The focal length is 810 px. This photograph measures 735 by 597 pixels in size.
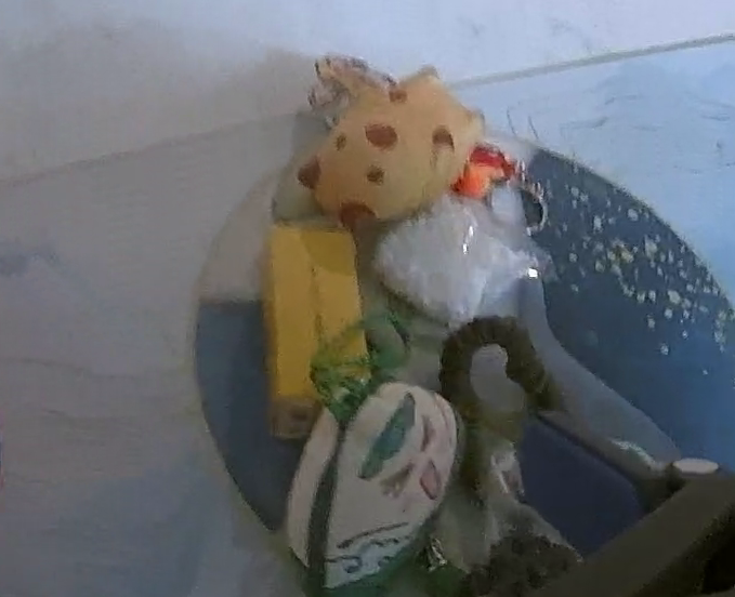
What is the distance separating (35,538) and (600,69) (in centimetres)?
36.3

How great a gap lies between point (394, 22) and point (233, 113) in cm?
11.7

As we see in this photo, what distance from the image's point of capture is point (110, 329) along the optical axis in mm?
271

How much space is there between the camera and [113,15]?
37.2cm

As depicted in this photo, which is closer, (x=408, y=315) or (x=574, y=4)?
(x=408, y=315)

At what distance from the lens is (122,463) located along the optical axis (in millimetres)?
243

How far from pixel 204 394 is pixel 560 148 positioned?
21.0cm

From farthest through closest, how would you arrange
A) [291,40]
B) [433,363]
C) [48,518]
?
1. [291,40]
2. [433,363]
3. [48,518]

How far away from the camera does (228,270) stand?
0.295 m

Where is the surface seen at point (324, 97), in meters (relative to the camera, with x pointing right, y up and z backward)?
(-0.017, 0.082, -0.325)

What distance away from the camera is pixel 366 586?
0.206m

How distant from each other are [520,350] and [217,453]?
107 millimetres

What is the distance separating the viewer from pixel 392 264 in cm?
29.7

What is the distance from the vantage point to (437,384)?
0.281 metres

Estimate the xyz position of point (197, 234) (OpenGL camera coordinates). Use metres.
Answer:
(-0.065, 0.024, -0.302)

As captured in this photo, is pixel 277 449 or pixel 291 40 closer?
pixel 277 449

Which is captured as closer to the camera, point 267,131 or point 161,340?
point 161,340

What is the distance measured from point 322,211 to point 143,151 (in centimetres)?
9.1

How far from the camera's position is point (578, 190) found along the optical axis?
1.176ft

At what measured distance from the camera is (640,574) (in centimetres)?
7.5

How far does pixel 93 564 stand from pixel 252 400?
76 millimetres

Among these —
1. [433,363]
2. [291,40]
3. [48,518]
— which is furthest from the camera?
[291,40]

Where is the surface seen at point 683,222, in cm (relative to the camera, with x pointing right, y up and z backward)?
(15.1, 3.3, -36.1)
